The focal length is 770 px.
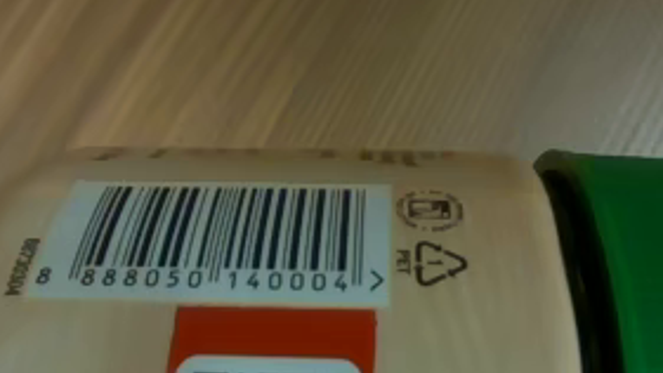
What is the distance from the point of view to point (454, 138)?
0.632 feet

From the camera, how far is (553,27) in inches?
7.76

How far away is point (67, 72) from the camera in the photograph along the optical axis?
0.591ft

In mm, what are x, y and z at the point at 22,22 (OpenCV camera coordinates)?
(-71, -38, 179)

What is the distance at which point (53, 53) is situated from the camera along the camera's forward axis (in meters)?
0.180

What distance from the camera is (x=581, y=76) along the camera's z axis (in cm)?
19.8

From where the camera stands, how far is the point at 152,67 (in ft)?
0.599

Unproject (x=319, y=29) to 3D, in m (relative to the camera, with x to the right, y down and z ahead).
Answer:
(-0.003, -0.039, 0.188)

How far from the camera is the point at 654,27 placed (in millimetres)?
201

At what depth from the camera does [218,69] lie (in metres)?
0.185

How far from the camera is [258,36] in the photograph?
0.611 feet
